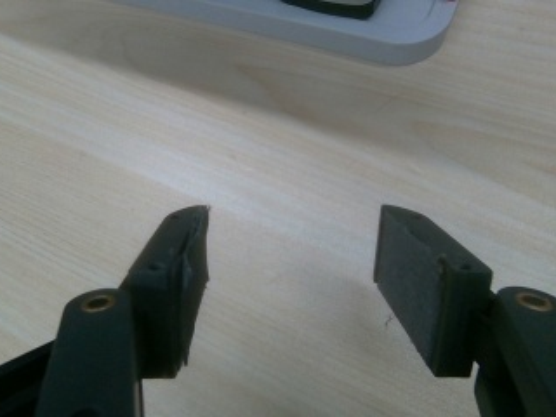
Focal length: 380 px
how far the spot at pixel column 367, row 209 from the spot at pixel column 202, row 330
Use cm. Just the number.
8

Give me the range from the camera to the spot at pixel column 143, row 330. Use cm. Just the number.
7

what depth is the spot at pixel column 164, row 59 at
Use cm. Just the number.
19

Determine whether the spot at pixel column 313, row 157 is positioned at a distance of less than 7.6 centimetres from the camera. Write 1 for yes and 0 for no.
0

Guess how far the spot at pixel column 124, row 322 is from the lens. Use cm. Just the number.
6

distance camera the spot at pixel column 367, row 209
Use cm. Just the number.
15

